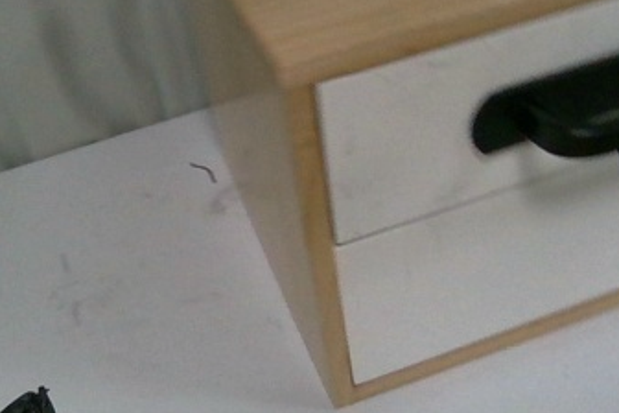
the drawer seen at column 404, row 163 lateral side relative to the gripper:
right
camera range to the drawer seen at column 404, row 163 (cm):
29
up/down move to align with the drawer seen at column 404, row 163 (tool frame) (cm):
5 down
